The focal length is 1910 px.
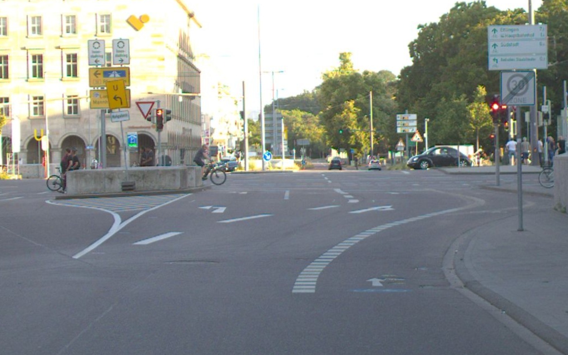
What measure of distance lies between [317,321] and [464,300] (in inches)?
119

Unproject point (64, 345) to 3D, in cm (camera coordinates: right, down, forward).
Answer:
(-173, 132, 1502)

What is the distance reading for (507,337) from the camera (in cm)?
1574

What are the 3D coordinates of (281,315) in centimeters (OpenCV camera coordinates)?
(-3, 129, 1794)

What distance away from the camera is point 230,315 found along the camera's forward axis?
1800cm

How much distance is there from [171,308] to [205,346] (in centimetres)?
387

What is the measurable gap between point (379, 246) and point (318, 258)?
8.64 ft

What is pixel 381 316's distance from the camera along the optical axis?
17694 mm

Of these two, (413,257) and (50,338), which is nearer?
(50,338)

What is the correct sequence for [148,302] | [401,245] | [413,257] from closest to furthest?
[148,302] < [413,257] < [401,245]

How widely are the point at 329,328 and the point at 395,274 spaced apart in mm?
7851

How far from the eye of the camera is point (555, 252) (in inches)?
1071

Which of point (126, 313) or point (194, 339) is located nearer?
point (194, 339)

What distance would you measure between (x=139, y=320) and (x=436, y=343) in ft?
11.2

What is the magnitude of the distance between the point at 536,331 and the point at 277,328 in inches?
87.5

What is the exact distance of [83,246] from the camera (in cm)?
3021

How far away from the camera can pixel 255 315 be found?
18.0 metres

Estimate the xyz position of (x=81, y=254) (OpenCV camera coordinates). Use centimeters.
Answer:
(-306, 115, 2874)

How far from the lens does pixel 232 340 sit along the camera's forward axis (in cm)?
1537

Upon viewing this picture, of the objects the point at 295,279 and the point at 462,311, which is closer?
the point at 462,311

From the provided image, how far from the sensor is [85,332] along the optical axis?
16167mm

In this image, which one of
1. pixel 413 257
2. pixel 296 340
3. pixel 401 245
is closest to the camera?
pixel 296 340

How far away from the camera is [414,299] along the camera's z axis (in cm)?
1975
